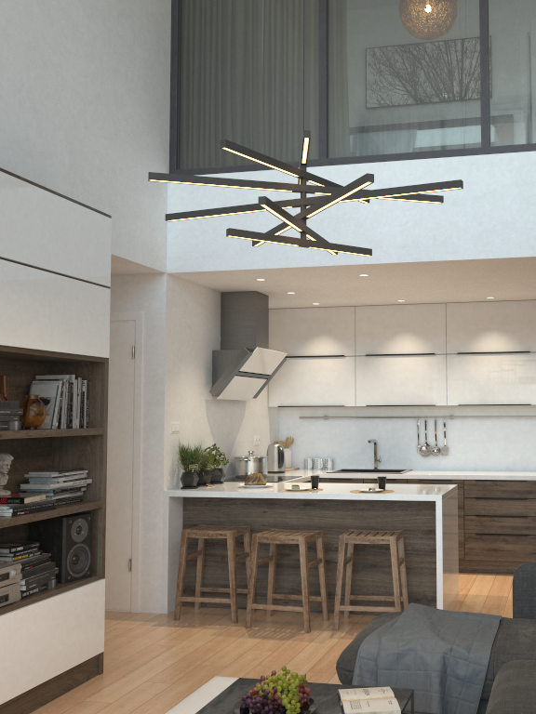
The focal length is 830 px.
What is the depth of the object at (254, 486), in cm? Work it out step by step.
Edge pixels: (236, 487), (272, 486)
Real size ≈ 27.0 cm
Apparent size = √((272 - 236)² + (487 - 486)²) = 36 px
Distance from the camera = focal length × real size / apparent size = 830 × 27.0 / 36 = 622.5 cm
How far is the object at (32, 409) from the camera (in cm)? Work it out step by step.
Edge pixels: (33, 394), (33, 428)
Real size ≈ 16.9 cm
Apparent size = 428 - 394 = 34 px
Distance from the camera = focal length × real size / apparent size = 830 × 16.9 / 34 = 412.6 cm
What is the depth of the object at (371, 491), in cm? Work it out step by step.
Edge pixels: (350, 491), (393, 491)
Real size ≈ 29.2 cm
Apparent size = 393 - 350 = 43 px
Distance from the camera = focal length × real size / apparent size = 830 × 29.2 / 43 = 563.6 cm
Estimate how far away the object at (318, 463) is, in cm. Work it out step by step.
Edge pixels: (304, 465), (333, 464)
Real size ≈ 28.4 cm
Apparent size = √((333 - 304)² + (465 - 464)²) = 29 px
Distance from the camera = focal length × real size / apparent size = 830 × 28.4 / 29 = 812.8 cm
